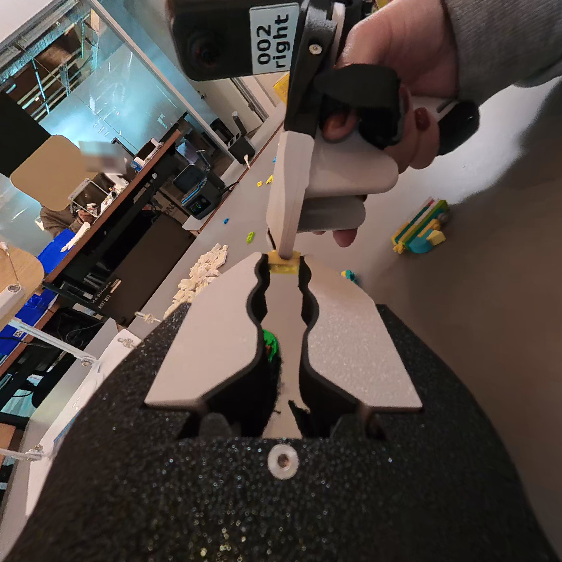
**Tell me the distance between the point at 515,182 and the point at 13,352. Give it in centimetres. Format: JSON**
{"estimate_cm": 194.7}

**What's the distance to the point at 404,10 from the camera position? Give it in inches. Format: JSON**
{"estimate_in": 5.3}

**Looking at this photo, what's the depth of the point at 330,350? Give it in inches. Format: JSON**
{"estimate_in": 3.0}

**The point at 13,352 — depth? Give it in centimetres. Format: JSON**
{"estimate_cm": 134.0}

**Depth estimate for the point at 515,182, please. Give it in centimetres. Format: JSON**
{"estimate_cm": 16.2}

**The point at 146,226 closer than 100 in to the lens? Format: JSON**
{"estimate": true}

